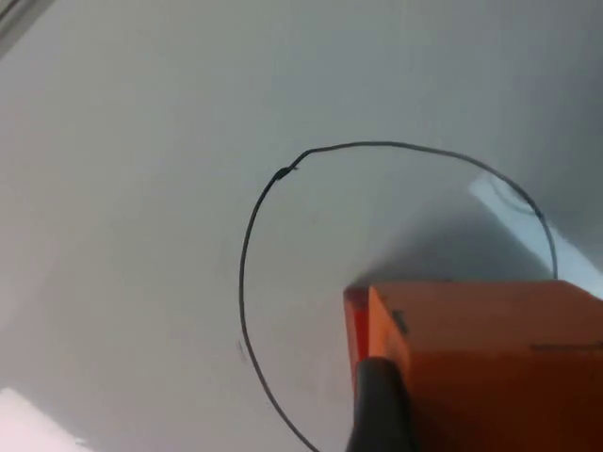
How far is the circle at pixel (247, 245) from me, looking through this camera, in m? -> 0.252 m from the camera.
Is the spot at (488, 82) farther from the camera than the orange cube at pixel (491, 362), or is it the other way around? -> The spot at (488, 82), I'd say.
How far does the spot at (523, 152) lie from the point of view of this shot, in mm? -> Around 250 mm.
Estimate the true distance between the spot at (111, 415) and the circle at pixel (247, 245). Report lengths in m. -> About 0.097 m apart.
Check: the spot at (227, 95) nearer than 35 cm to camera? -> yep
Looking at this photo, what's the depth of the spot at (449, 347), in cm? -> 10.8 cm, roughly.
